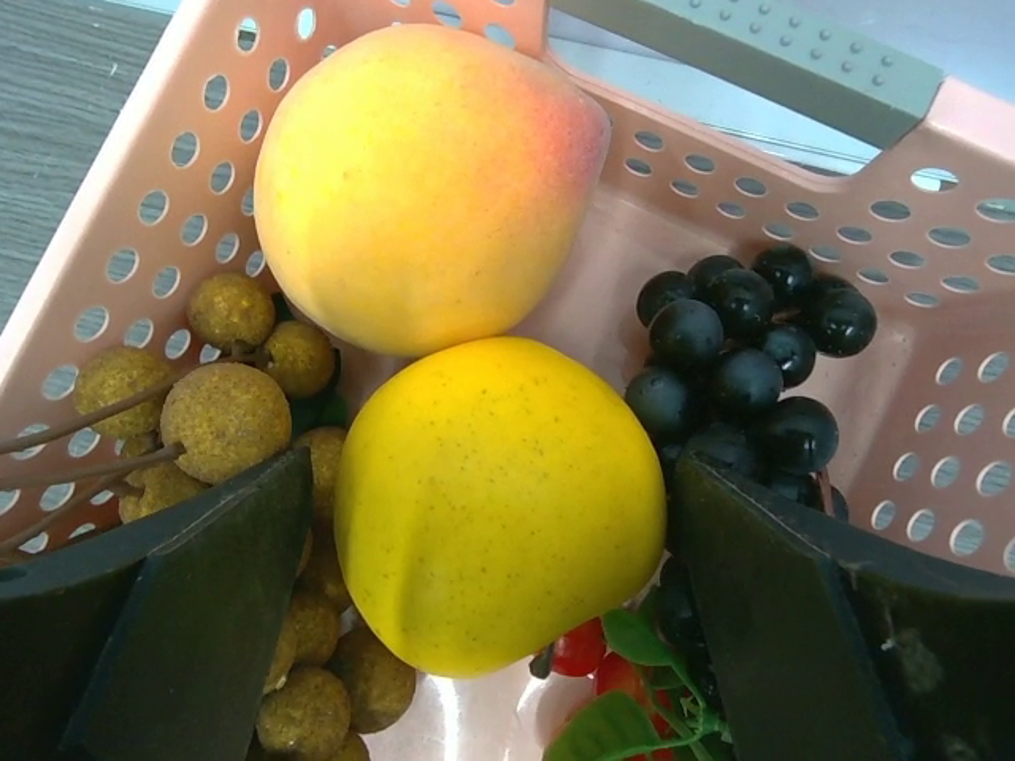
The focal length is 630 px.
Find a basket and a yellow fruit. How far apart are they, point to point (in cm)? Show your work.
Basket: pixel (160, 214), depth ≈ 14.2 cm
Yellow fruit: pixel (501, 500), depth ≈ 12.2 cm
Offset in the image plane ≈ 10.0 cm
Depth offset = 14.2 - 12.2 = 2.0 cm
Distance = √(offset in the image plane² + depth offset²) = √(10.0² + 2.0²) = 10.2 cm
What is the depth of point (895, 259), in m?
0.165
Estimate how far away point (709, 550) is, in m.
0.124
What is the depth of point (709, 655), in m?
0.124
